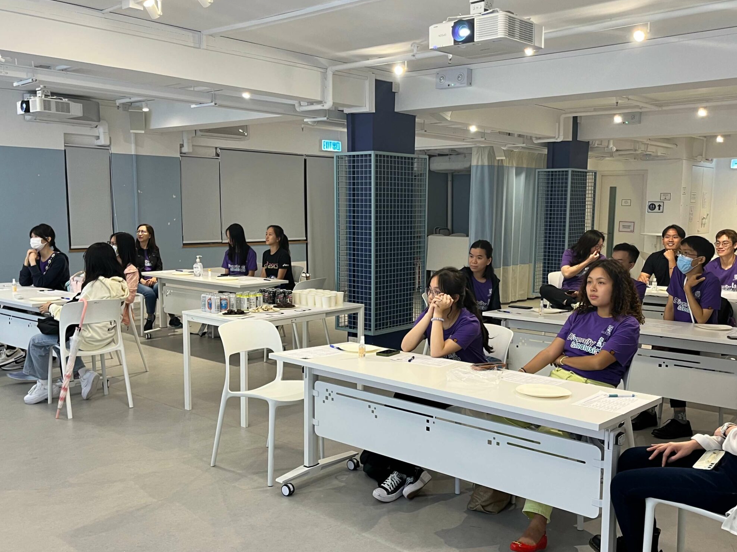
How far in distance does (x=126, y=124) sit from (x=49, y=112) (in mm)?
2341

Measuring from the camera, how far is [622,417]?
2656mm

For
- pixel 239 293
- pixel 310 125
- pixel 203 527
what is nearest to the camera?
pixel 203 527

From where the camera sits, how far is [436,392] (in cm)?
305

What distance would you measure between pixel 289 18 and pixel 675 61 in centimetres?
287

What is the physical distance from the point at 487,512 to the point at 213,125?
20.8ft

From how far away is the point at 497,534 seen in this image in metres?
3.26

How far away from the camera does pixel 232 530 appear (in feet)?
10.9

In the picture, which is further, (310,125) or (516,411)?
(310,125)

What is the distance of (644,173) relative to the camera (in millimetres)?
12816

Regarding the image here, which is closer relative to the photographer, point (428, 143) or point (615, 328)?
point (615, 328)

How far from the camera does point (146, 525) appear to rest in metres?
3.37

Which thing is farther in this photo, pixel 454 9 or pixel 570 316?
pixel 454 9

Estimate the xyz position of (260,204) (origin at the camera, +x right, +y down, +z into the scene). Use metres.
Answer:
(-1.59, -1.06, 10.64)

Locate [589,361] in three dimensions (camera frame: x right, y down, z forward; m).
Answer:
(1.08, 0.42, 3.40)

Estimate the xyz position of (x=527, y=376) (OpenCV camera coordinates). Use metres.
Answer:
(0.75, 0.47, 3.30)

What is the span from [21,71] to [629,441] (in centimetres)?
571

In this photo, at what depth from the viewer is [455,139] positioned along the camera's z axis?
413 inches

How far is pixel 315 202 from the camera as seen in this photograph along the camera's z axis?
11.4 metres

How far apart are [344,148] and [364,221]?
14.1 feet

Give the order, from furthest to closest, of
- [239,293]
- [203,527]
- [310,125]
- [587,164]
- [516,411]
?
1. [587,164]
2. [310,125]
3. [239,293]
4. [203,527]
5. [516,411]

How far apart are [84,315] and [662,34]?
4720mm

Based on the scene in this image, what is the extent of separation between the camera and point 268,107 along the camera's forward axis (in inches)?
281
